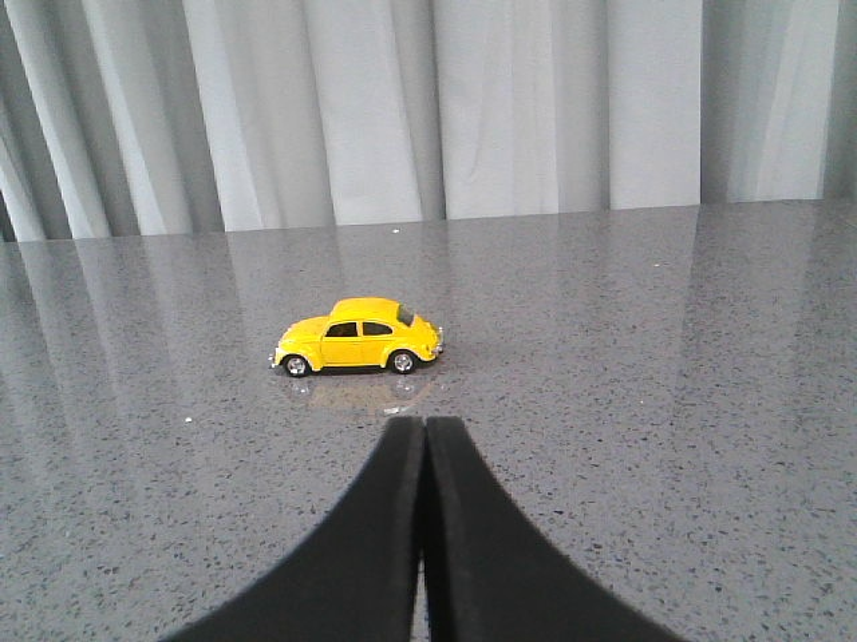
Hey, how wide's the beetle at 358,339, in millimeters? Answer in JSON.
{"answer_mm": 45}
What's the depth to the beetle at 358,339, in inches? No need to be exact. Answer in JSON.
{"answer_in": 16}
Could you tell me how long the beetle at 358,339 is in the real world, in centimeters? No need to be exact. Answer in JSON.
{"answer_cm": 10}
